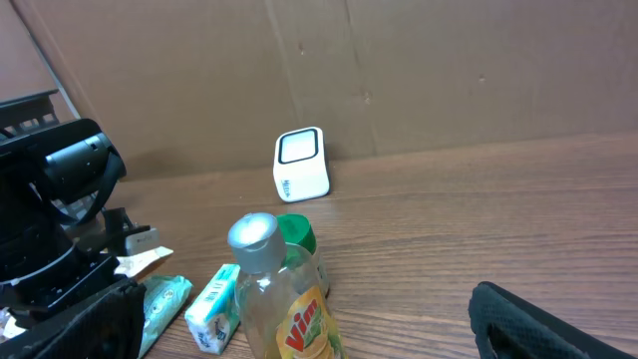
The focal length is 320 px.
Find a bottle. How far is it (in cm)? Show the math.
Pixel: (291, 330)
Edge pixels: (237, 307), (317, 279)
Apparent size = √((317 - 237)² + (307 - 279)²) = 85 px
Real size ≈ 5.2 cm
Distance = focal length × real size / apparent size = 320 × 5.2 / 85 = 19.6 cm
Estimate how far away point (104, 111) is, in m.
0.870
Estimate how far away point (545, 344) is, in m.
0.066
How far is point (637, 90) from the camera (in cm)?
44.9
